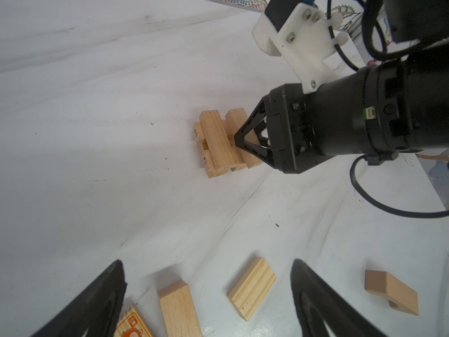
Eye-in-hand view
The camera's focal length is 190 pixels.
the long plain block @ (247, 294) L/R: right
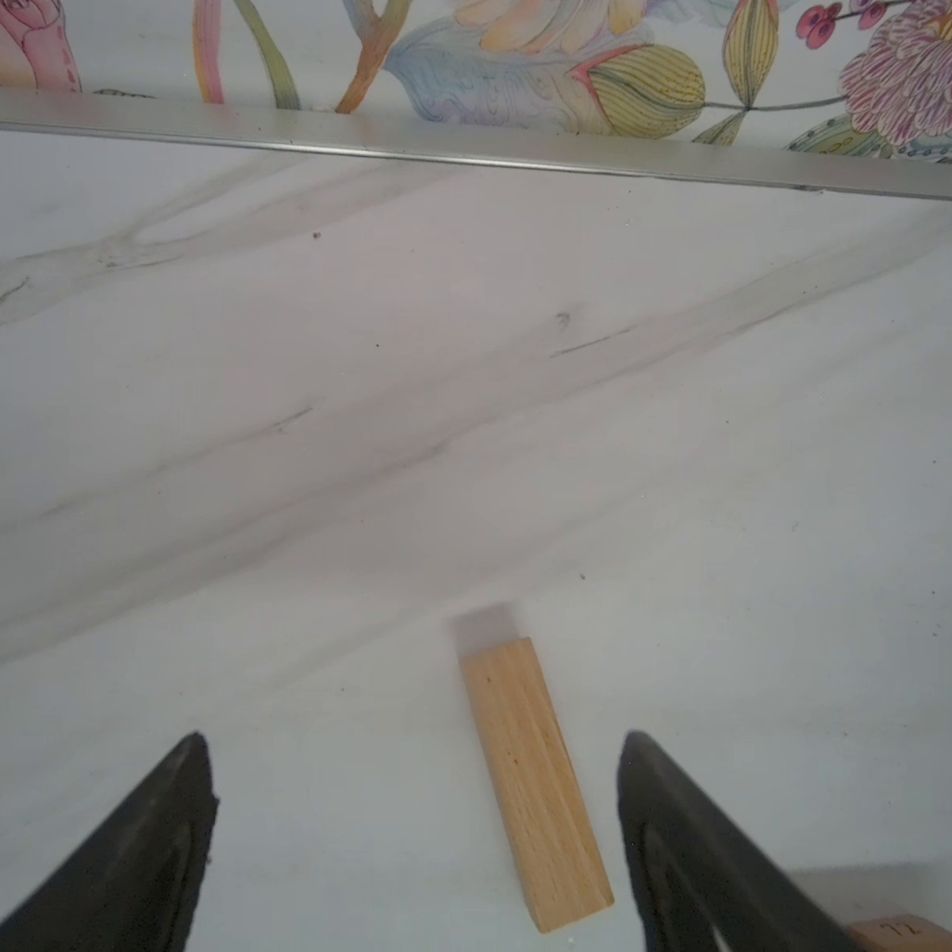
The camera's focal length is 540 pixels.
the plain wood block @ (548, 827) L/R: right
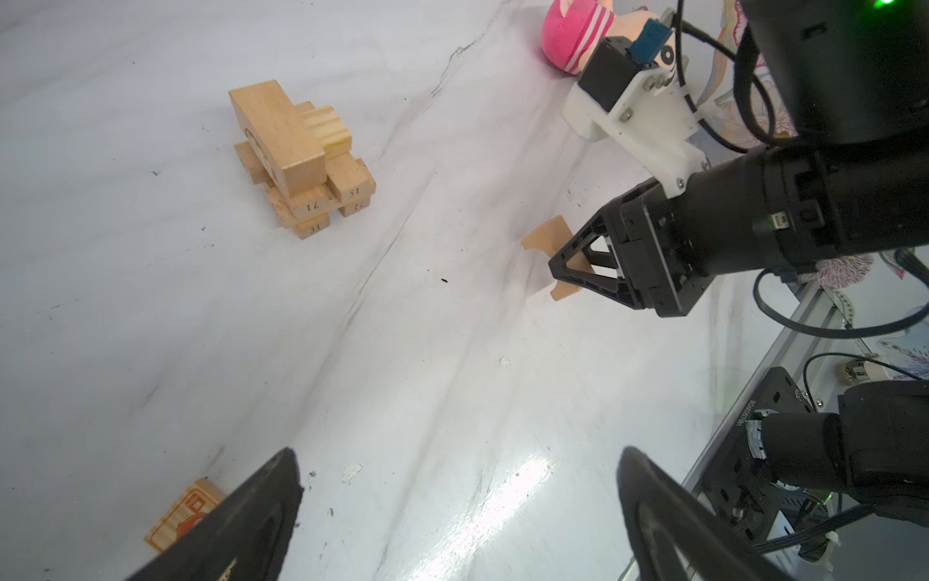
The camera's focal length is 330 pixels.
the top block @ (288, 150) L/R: left
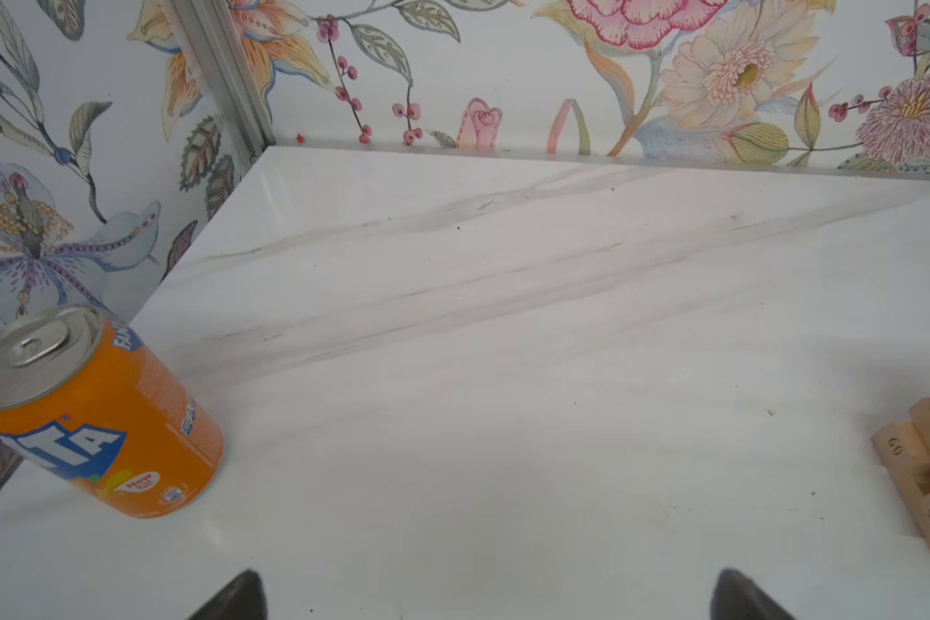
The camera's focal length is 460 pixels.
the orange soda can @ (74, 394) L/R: left
